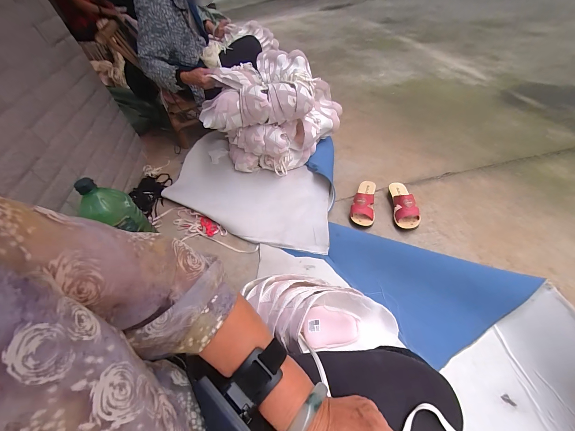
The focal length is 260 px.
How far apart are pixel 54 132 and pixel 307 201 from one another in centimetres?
89.2

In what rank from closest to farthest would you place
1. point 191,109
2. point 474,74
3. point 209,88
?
1. point 209,88
2. point 191,109
3. point 474,74

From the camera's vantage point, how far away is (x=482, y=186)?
1042mm

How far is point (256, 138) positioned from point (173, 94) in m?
0.594

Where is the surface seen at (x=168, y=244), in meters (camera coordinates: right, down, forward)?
(-0.119, 0.029, 0.263)

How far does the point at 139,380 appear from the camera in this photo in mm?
174

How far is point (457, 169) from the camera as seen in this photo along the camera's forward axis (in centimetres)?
112.2

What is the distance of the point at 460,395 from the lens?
593mm

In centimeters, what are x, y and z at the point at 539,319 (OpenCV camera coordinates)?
(63.0, 26.0, 65.6)

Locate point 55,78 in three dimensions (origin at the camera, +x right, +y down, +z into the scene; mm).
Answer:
(-850, -504, 964)

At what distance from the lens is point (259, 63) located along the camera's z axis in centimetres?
124.1

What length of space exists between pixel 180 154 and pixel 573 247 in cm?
168.8

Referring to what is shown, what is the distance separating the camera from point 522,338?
652mm

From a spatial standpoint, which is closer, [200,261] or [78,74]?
[200,261]

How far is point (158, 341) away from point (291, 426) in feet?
0.468

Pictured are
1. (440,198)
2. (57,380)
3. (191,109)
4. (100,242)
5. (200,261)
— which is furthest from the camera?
(191,109)

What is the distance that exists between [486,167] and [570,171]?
1.065ft

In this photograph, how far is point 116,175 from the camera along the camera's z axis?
1.114 m

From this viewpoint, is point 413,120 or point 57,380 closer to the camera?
point 57,380

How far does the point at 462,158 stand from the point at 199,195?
119.1 centimetres

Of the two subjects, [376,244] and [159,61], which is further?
[159,61]

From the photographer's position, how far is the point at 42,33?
0.973 m

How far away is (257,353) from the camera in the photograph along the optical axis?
0.253 meters
